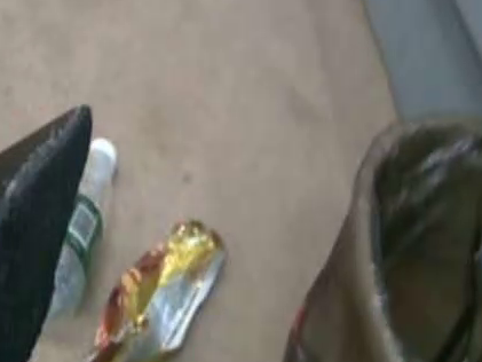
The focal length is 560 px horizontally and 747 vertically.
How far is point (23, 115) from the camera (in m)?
0.61
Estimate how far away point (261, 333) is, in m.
0.57
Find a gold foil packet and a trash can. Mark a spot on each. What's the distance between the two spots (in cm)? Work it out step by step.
Gold foil packet: at (157, 298), depth ≈ 51.3 cm
Trash can: at (471, 355), depth ≈ 49.4 cm
Gap across the image ≈ 28.1 cm
Depth gap = 51.3 - 49.4 = 1.9 cm
Total distance = √(gap across the image² + depth gap²) = √(28.1² + 1.9²) = 28.2 cm
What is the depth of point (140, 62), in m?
0.72
